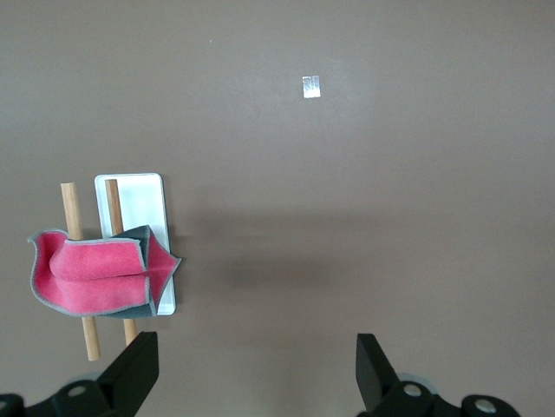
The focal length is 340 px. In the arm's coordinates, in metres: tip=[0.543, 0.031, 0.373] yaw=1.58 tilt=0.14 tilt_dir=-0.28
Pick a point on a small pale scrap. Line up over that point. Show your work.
Small pale scrap: at (310, 82)
Going straight down, the gripper lands at: (283, 198)
Offset right in the image ≈ 0.043 m
Offset up in the image ≈ 0.173 m
Image right, in the arm's axes = (cos(yaw), sin(yaw)) = (cos(1.58), sin(1.58)) = (-0.009, 1.000)
Image up, in the arm's axes = (-sin(yaw), cos(yaw)) = (-1.000, -0.009)
Move = offset right × image right + offset up × image up = 0.043 × (-0.009, 1.000) + 0.173 × (-1.000, -0.009) = (-0.173, 0.041) m
Target = tip + move = (0.543, 0.031) + (-0.173, 0.041) = (0.370, 0.072) m
Distance to move = √((-0.173)² + 0.041²) = 0.178 m
Lined up before moving (within 0.02 m)? 0.178 ≥ 0.02, so no
